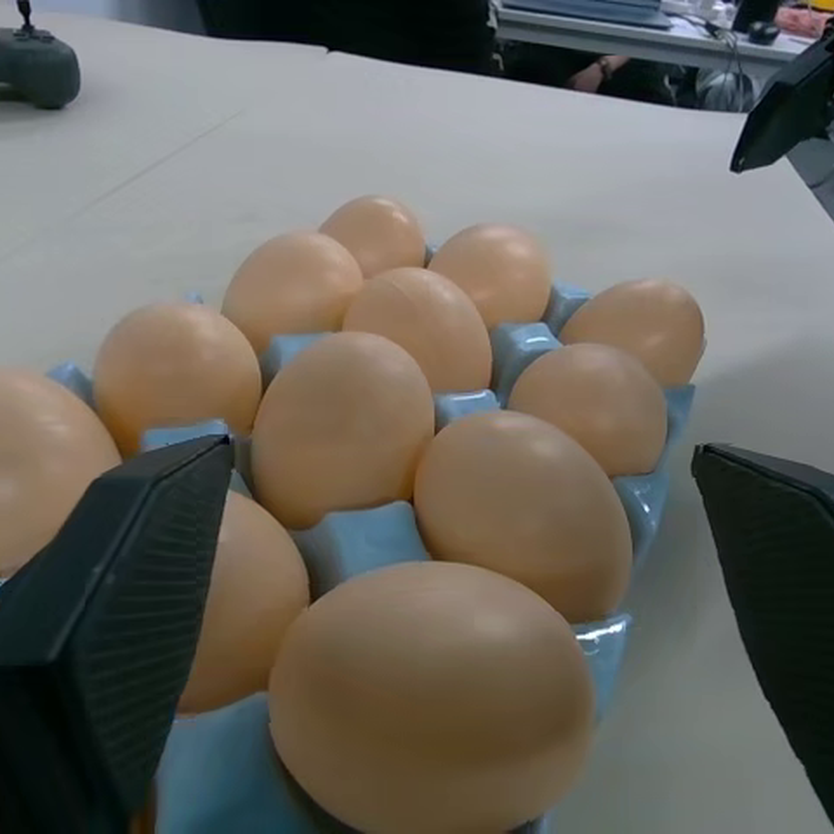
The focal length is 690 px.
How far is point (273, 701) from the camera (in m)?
0.107
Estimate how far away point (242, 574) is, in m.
0.119
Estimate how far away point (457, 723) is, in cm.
9.5
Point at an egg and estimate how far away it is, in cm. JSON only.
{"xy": [433, 701], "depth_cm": 9.6}
